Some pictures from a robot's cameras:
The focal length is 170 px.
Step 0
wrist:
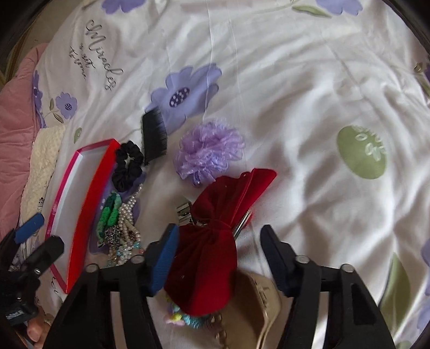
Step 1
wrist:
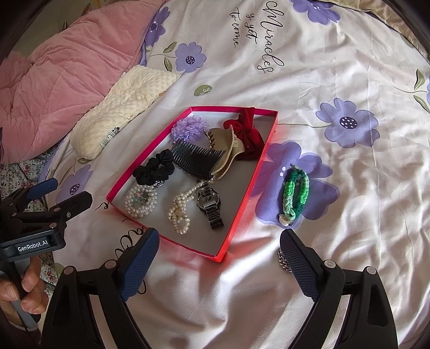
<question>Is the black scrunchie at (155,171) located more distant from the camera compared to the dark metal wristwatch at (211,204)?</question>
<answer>yes</answer>
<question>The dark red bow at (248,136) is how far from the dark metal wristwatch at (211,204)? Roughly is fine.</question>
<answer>about 13cm</answer>
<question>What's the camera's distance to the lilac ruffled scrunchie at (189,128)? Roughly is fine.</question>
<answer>about 30cm</answer>
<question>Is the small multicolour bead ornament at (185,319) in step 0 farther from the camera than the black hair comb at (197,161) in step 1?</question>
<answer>no</answer>
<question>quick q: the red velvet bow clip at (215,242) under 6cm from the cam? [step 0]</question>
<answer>no</answer>
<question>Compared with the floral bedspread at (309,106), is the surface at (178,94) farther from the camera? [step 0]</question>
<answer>yes</answer>
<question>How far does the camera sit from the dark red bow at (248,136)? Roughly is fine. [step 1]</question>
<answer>about 27cm</answer>
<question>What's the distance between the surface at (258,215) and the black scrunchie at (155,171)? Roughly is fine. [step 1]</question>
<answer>about 16cm</answer>
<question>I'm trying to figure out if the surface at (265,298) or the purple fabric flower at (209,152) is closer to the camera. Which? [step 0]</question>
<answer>the surface at (265,298)</answer>
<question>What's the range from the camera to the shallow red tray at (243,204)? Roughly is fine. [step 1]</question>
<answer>about 18cm</answer>
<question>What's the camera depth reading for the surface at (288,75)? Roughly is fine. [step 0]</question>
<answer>about 20cm</answer>
